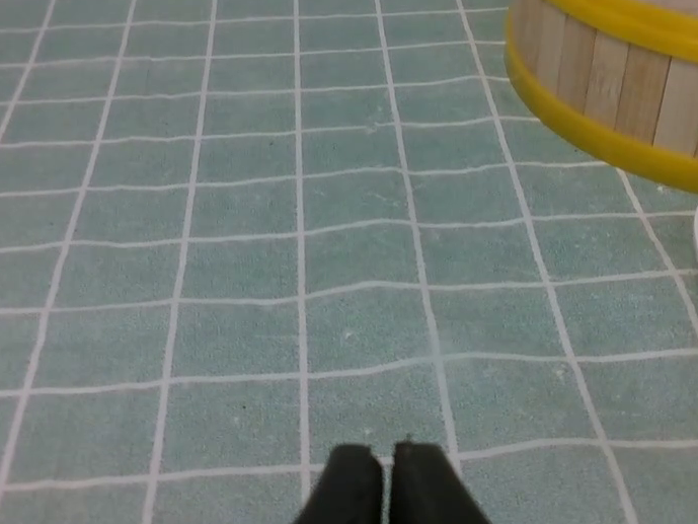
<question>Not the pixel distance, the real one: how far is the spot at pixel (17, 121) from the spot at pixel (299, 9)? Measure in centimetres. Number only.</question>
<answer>17.8</answer>
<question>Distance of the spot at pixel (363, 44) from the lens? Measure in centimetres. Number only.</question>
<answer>50.8</answer>
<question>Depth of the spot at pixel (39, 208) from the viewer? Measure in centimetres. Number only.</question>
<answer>40.2</answer>
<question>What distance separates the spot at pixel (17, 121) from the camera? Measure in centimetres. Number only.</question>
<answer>45.9</answer>
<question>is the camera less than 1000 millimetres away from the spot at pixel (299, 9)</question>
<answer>yes</answer>
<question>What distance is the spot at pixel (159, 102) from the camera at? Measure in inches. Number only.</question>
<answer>18.4</answer>
